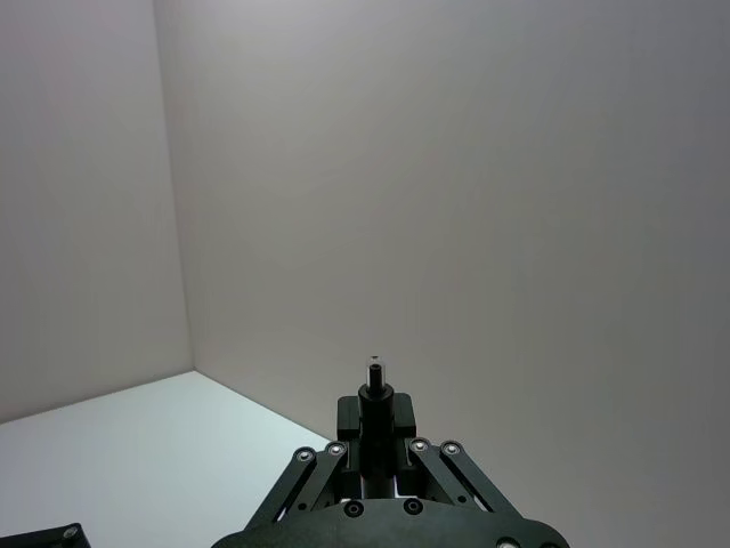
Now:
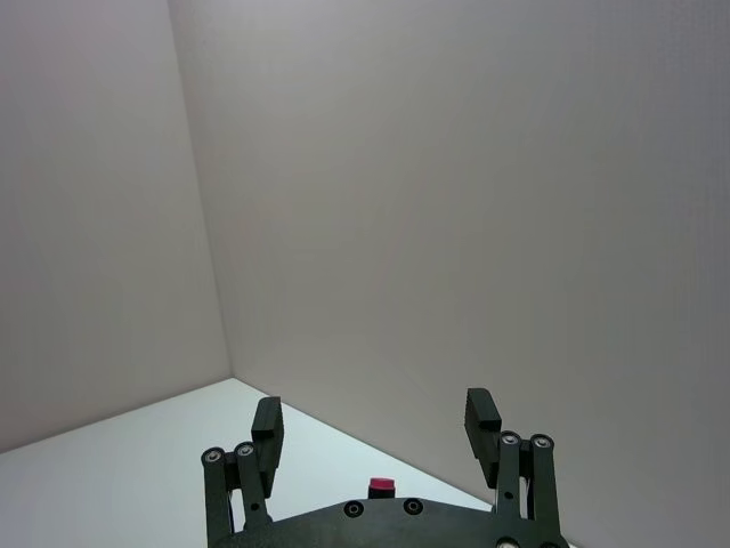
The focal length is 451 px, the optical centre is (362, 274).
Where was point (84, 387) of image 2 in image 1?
[49, 374]
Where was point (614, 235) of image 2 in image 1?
[533, 269]
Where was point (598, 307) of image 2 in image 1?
[519, 326]
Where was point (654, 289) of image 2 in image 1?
[560, 314]
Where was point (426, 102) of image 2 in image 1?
[391, 140]
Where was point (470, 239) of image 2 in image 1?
[421, 260]
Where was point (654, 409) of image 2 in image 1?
[556, 409]
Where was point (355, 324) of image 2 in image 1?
[316, 327]
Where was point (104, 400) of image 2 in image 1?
[67, 387]
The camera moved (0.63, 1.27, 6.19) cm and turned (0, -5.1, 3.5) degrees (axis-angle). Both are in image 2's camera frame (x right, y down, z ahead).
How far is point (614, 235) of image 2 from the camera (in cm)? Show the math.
Match in image 1: (533, 269)
Lens distortion: small
Corrected for the turn = (533, 269) rotated by (0, 5.1, -3.5) degrees = (580, 257)
Parallax in x = 580 - 614 = -34 px
Pixels from centre = 580 - 362 = 218 px
Depth = (focal length * move right - pixels from centre * move ahead) / parallax = (451 * 0.63 - 218 * 6.19) / (-34) = (284.13 - 1349.42) / (-34) = -1065.29 / (-34) = 31.3 cm
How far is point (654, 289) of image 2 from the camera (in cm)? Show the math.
Match in image 1: (560, 314)
Lens distortion: small
Corrected for the turn = (560, 314) rotated by (0, 5.1, -3.5) degrees = (612, 302)
Parallax in x = 612 - 654 = -42 px
Pixels from centre = 612 - 362 = 250 px
Depth = (focal length * move right - pixels from centre * move ahead) / parallax = (451 * 0.63 - 250 * 6.19) / (-42) = (284.13 - 1547.5) / (-42) = -1263.37 / (-42) = 30.1 cm
